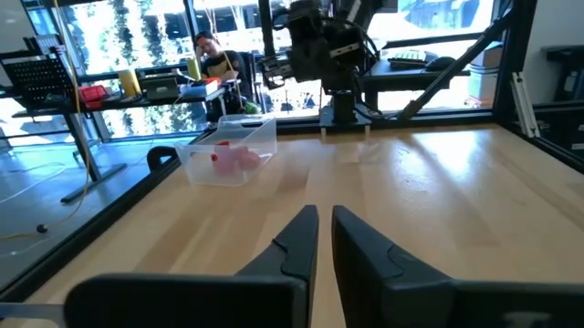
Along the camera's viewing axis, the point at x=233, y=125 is 71.8 cm out.
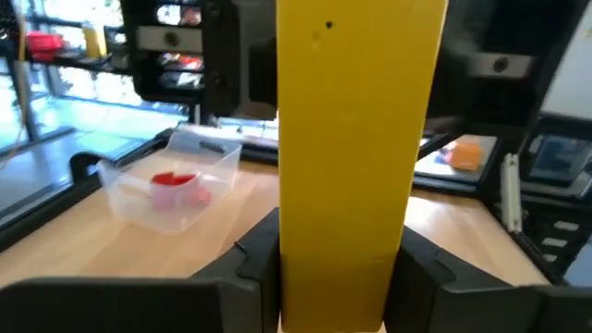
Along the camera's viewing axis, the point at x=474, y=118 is 14.4 cm out.
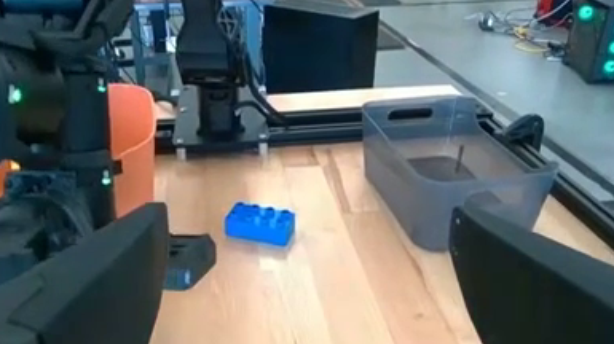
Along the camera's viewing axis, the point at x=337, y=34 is 244.3 cm out.
